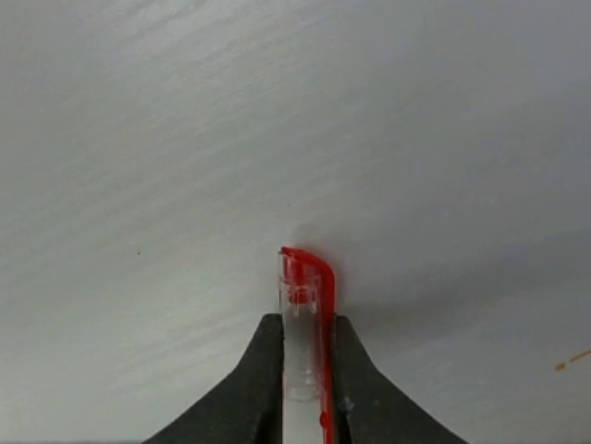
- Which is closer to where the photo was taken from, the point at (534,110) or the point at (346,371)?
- The point at (346,371).
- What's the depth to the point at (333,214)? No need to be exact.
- 15 cm.
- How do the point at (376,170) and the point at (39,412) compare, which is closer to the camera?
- The point at (376,170).
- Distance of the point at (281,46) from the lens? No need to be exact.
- 14 cm.
